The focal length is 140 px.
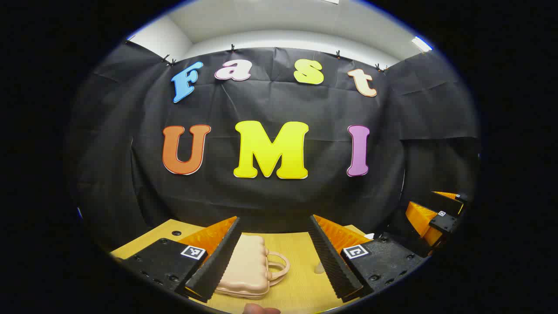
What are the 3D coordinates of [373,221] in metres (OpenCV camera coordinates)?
(0.567, 0.427, 0.600)

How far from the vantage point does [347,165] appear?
0.590 m

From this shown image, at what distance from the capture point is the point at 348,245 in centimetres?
7.1

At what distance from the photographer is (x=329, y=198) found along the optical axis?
57.9cm

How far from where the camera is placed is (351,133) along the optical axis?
594 mm

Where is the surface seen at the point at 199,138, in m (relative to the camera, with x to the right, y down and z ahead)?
(-0.350, -0.100, 0.536)

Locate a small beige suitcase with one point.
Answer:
(246, 270)

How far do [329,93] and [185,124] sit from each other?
0.731 m

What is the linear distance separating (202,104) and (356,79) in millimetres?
872

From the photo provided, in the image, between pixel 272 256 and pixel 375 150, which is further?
pixel 375 150

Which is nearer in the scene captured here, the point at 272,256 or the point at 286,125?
the point at 272,256

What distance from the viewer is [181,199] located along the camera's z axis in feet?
1.716

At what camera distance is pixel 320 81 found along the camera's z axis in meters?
0.593

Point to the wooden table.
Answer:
[301, 283]

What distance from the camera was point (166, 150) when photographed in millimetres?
516

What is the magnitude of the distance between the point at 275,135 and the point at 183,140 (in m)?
0.430

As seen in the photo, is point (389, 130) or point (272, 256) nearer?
point (272, 256)

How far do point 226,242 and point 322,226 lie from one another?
0.282 feet

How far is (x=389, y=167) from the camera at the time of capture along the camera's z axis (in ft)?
1.977
